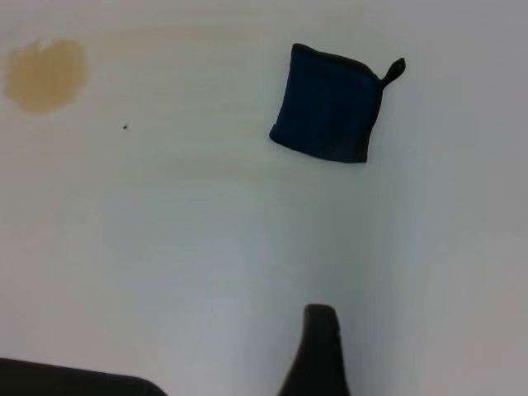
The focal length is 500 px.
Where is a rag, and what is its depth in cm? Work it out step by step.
Position in the image: (330, 105)
Edges: (285, 88), (378, 112)
Apparent size = sqrt((378 - 285)^2 + (112 - 88)^2) = 96 px
Actual size ≈ 10.5 cm
Depth = focal length * actual size / apparent size = 500 * 10.5 / 96 = 54.7 cm
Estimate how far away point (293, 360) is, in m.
0.480
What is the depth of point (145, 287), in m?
0.495
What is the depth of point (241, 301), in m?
0.494
